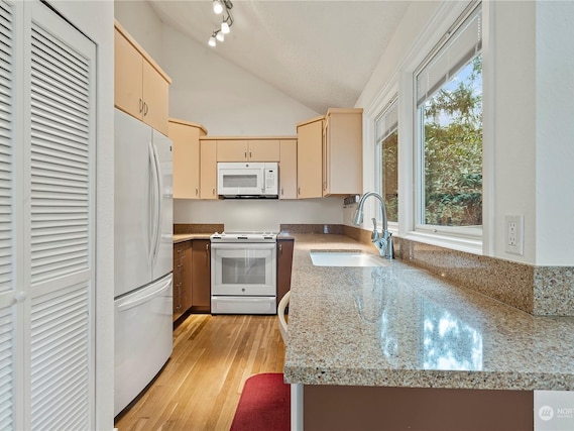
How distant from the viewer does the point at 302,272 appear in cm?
137

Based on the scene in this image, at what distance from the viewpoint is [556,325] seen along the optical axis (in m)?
0.68

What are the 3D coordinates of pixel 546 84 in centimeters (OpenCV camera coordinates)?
(65, -33, 76)

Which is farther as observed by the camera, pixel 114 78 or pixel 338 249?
pixel 338 249

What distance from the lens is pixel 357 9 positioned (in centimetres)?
178

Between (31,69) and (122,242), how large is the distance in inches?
35.6

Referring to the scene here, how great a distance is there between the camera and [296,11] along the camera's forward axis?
6.95 feet

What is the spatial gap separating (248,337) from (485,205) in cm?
235

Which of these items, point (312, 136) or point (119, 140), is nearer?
point (119, 140)

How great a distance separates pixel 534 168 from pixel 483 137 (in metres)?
0.23

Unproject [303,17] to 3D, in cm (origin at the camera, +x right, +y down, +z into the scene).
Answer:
(11, -137, 213)

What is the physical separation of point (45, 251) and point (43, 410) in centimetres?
54

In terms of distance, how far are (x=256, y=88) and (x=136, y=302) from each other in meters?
3.20

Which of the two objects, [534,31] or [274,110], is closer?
[534,31]

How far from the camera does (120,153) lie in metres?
1.65

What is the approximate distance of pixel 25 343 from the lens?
987 mm

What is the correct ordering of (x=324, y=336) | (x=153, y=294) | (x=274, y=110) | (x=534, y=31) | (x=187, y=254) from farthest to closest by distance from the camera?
(x=274, y=110) > (x=187, y=254) > (x=153, y=294) > (x=534, y=31) > (x=324, y=336)

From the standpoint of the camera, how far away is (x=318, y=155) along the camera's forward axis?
11.0ft

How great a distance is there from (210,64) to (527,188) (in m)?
4.14

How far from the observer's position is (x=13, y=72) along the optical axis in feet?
3.07

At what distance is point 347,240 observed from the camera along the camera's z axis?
3073 millimetres

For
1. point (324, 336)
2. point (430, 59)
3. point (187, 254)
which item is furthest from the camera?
point (187, 254)

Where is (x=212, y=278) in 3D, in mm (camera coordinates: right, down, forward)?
(-824, 690, 3408)
